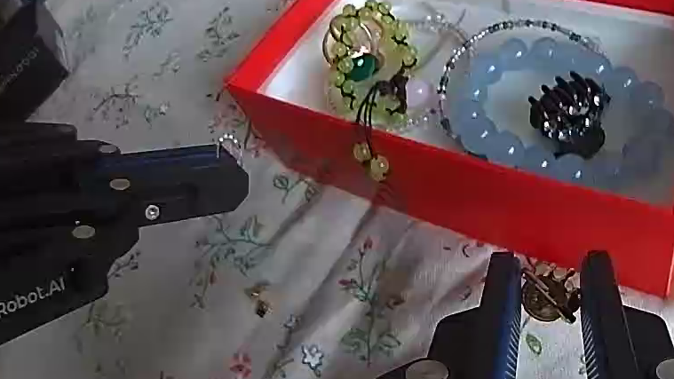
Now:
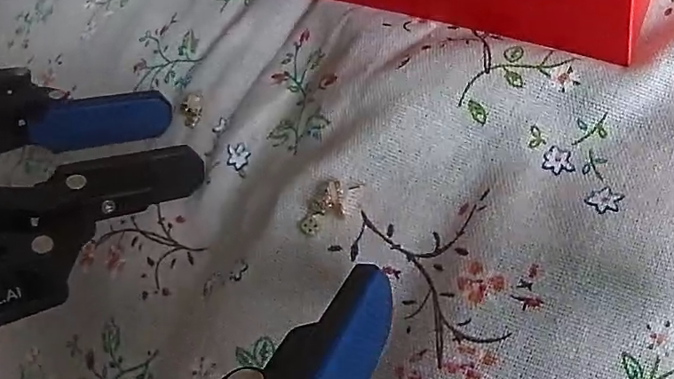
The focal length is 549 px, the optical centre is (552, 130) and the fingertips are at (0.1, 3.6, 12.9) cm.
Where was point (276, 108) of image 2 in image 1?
[346, 316]
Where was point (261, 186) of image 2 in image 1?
out of view
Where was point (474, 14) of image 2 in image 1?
[529, 247]
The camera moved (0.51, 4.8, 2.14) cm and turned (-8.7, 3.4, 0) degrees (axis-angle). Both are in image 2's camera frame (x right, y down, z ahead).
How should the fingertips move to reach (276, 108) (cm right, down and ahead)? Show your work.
Same point in image 1: (346, 316)
Lens distortion: too large to triangulate
Estimated depth: about 16.7 cm
Right of the camera: about -9.2 cm
Down from the camera: about -0.7 cm
Offset = (right, down, depth) - fingertips = (-9.2, -0.7, 16.7) - (0.1, 3.6, 12.9) = (-9.3, -4.3, 3.8) cm
Between the fingers? no
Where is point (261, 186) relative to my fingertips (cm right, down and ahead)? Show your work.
Same point in image 1: out of view, so can't triangulate
Estimated depth: about 15.1 cm
Right of the camera: about -8.9 cm
Down from the camera: about 1.7 cm
Offset = (right, down, depth) - fingertips = (-8.9, 1.7, 15.1) - (0.1, 3.6, 12.9) = (-9.0, -1.9, 2.2) cm
Between the fingers? no
